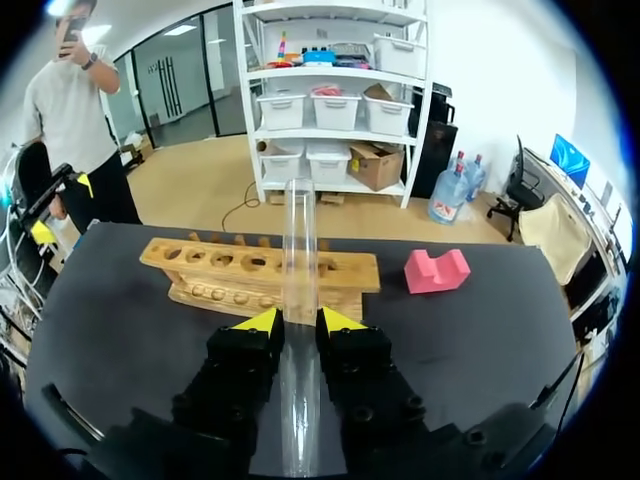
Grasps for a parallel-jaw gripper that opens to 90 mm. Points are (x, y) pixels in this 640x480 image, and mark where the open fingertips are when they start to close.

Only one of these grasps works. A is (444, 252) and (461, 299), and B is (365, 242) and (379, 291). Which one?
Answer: A

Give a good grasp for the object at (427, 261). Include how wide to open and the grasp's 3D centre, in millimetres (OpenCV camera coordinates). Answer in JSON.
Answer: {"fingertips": [[434, 253], [451, 299]], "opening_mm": 78, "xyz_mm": [187, 58, 242]}

